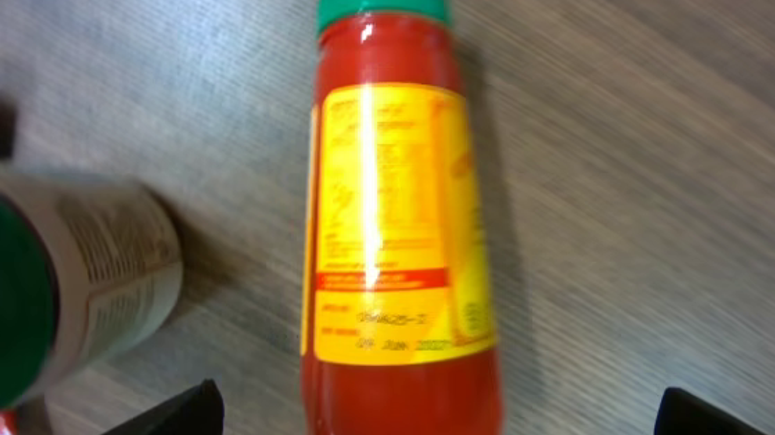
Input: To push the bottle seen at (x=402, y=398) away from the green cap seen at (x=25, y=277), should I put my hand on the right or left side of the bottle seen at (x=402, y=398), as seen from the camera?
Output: Left
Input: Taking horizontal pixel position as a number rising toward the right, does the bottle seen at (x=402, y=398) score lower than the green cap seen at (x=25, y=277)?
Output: No
